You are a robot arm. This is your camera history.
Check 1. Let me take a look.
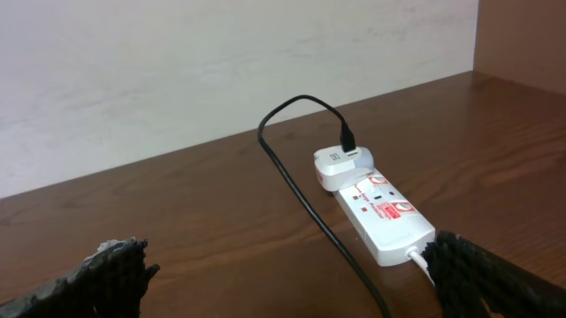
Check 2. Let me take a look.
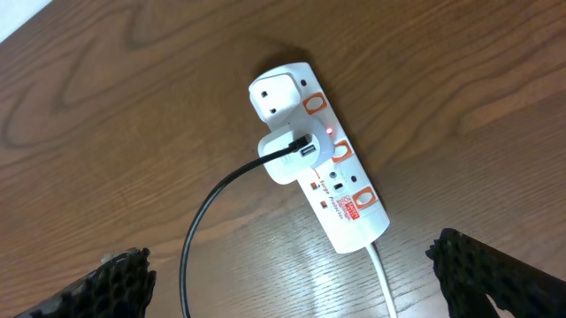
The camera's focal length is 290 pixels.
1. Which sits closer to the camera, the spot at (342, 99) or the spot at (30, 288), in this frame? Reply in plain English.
It looks like the spot at (342, 99) is nearer.
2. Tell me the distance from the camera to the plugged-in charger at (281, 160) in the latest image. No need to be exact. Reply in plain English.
Approximately 27 cm.
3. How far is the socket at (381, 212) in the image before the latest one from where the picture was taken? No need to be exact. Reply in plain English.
30 cm, roughly.
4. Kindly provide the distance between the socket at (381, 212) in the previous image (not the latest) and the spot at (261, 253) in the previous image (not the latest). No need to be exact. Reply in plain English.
14 cm
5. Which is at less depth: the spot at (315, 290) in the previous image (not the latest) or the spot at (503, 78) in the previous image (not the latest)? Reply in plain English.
The spot at (315, 290) in the previous image (not the latest) is closer to the camera.
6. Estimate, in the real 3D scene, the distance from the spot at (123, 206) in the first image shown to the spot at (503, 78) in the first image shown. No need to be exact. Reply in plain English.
approx 76 cm
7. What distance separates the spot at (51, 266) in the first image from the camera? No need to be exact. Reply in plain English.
Somewhere near 38 cm.
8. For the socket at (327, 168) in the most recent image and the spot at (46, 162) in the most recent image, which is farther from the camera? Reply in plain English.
The spot at (46, 162) in the most recent image is more distant.
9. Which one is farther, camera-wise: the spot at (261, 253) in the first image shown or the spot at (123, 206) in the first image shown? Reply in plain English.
It's the spot at (123, 206) in the first image shown.
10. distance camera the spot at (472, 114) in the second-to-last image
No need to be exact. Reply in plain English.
About 49 cm from the camera.
